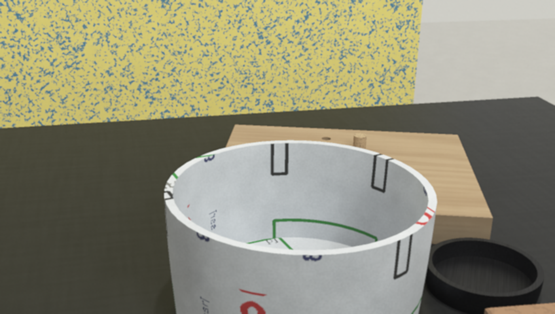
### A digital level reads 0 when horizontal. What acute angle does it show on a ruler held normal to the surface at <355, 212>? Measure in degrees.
Approximately 3 degrees

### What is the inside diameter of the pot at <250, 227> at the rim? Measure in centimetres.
Approximately 10.1 cm

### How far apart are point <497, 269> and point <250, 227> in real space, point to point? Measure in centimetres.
Approximately 11.5 cm

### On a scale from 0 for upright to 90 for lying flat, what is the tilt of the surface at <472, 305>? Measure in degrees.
Approximately 5 degrees

